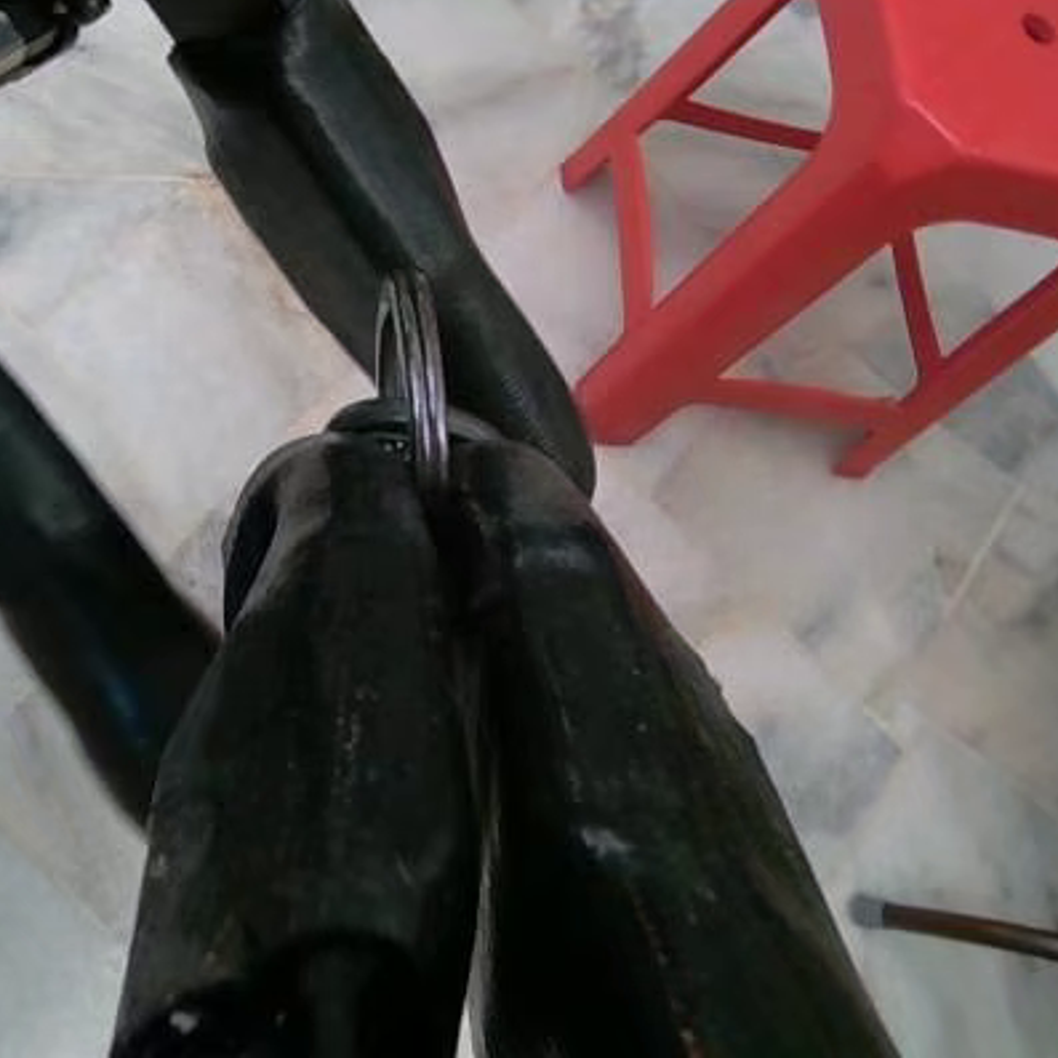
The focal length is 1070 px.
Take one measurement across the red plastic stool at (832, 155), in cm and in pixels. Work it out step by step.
True span ≈ 38.0 cm
Edge pixels: (722, 8), (995, 373)
Apparent span = √((995 - 722)² + (373 - 8)²) = 456 px
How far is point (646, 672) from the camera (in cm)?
6.1
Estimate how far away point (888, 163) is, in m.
0.69
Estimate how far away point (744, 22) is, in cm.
87.7
